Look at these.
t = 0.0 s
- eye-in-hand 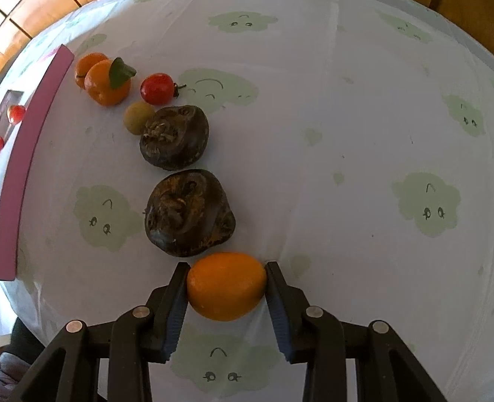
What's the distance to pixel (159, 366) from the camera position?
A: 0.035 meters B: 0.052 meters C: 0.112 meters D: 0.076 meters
C: 0.112 meters
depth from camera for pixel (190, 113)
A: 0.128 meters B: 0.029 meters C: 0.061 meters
A: 0.128 meters
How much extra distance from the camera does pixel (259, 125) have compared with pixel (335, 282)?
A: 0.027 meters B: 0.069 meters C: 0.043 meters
A: 0.027 meters
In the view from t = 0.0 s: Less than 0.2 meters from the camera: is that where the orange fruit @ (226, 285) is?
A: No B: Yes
B: Yes
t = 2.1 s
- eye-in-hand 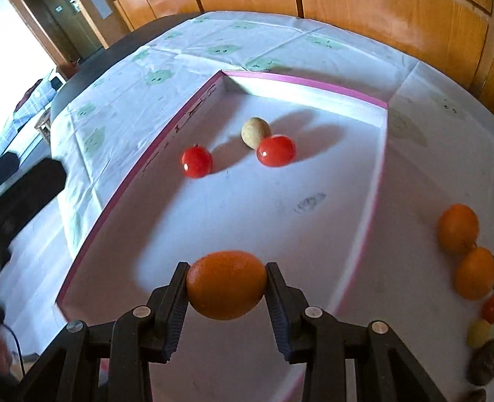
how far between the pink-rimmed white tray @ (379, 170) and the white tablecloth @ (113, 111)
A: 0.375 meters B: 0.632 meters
A: 0.375 meters
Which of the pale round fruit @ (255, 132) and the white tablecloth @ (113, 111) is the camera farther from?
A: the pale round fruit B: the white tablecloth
B: the white tablecloth
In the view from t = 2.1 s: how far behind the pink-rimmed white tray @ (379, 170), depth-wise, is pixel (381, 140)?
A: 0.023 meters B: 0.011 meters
A: 0.023 meters
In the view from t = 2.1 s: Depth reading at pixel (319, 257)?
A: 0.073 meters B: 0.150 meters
B: 0.150 meters
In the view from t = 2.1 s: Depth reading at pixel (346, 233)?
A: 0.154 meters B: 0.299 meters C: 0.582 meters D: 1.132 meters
A: 0.154 meters
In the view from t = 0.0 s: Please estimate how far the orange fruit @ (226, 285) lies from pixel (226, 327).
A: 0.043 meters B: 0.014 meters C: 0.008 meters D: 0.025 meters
A: 0.043 meters
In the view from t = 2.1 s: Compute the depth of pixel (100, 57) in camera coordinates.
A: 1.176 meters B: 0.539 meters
B: 0.539 meters
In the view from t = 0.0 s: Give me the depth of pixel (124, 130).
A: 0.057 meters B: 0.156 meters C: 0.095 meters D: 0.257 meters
B: 0.156 meters
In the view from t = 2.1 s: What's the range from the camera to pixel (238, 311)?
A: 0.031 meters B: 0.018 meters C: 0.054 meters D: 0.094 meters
D: 0.094 meters
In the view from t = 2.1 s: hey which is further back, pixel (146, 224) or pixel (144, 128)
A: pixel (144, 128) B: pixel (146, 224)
A: pixel (144, 128)
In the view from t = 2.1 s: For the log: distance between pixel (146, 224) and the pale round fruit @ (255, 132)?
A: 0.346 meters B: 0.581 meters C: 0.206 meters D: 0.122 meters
D: 0.122 meters
